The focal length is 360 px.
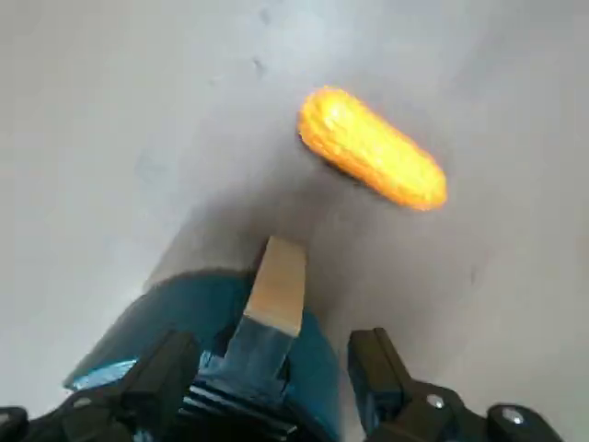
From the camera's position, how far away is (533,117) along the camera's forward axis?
0.938 feet

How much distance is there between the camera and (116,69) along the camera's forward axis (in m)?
0.269

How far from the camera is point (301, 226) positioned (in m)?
0.313

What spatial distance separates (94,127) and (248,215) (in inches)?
5.57

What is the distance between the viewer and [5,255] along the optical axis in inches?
12.50

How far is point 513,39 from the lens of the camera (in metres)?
0.267

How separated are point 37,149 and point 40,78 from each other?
0.056 meters

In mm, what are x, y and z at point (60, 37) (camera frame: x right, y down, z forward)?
(-176, -139, 261)

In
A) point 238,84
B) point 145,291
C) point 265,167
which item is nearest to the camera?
point 238,84

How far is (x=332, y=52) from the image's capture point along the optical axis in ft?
0.878

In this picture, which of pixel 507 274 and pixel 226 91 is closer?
pixel 226 91

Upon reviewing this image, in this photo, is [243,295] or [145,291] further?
[145,291]

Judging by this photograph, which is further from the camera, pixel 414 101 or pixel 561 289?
pixel 561 289

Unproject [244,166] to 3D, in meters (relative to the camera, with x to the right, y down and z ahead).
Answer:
(-0.044, -0.049, 0.295)

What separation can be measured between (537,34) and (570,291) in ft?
0.771

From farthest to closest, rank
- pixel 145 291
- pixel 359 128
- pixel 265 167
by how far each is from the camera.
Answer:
1. pixel 145 291
2. pixel 265 167
3. pixel 359 128

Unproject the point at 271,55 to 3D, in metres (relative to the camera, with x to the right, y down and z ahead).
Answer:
(-0.019, -0.128, 0.268)

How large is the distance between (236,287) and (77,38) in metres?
0.226

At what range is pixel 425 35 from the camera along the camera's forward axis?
265mm

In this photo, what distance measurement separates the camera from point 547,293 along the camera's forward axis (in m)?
0.340

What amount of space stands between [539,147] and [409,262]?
14.4cm

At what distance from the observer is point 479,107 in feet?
0.928

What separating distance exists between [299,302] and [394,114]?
6.58 inches
